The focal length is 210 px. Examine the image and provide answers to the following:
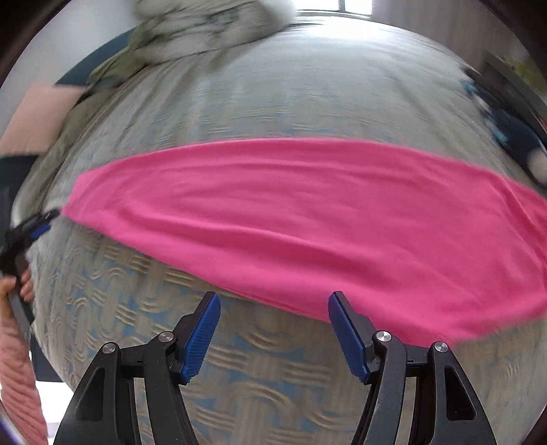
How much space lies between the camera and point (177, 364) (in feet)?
0.209

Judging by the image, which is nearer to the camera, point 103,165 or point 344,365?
point 344,365

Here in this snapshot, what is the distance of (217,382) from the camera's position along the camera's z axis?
0.147 m

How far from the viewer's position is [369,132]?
0.230m

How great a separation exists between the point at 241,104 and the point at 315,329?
332 mm

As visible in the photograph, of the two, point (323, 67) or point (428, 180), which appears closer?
point (428, 180)

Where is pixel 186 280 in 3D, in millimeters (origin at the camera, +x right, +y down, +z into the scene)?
(-85, 40, 191)

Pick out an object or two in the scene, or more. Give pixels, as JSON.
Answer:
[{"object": "pants", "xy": [307, 222]}]

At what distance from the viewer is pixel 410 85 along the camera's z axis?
0.264 metres

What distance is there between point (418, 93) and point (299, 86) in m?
0.232

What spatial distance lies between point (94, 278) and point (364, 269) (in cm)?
32.6

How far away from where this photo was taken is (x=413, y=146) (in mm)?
211

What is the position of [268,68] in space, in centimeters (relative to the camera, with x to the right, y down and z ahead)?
(-1.0, -36.3, 34.2)

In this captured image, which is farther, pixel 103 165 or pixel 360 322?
pixel 103 165

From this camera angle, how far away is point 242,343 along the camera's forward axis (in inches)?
6.27

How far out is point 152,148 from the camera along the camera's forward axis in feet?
0.951

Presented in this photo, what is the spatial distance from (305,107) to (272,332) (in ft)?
0.964

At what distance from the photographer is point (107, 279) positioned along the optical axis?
0.205 meters
